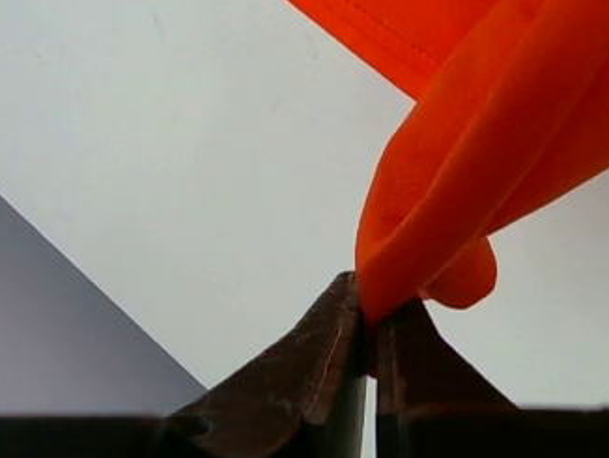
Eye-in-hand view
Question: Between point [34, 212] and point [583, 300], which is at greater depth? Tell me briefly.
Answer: Point [34, 212] is deeper.

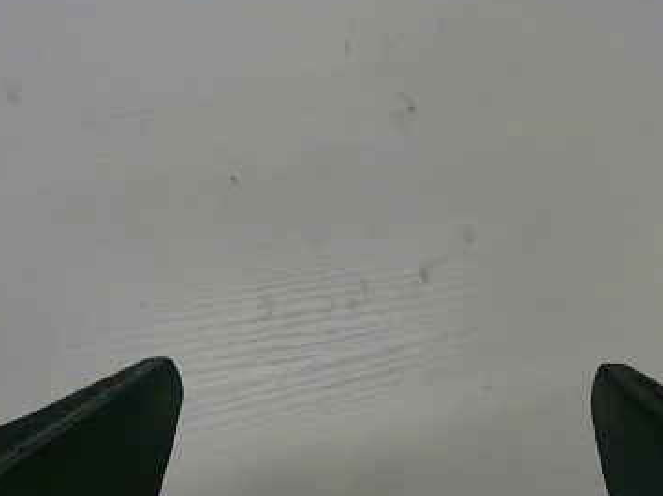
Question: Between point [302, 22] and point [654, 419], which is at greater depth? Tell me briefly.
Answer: Point [302, 22] is deeper.

